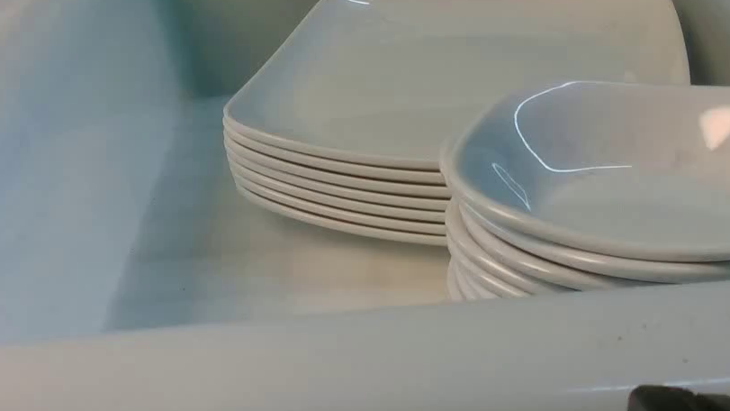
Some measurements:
Less than 4 inches from the camera: is that where the white tub at pixel 254,406 is? Write 1 for yes and 0 for no.
0
Taking depth into account, what's the distance between the white tub at pixel 254,406 and the point at 626,92?
8.3 inches
What's the z-distance of the point at 249,196 from the camera?
16.6 inches
Of the point at 626,92 and the point at 567,360, which one is farther from the camera?
the point at 626,92
From the camera's point of view, is the point at 176,29 or the point at 569,283 farther away?
the point at 176,29
the depth at the point at 14,245?
12.5 inches
Distance of the point at 709,364 from the lens?
5.4 inches
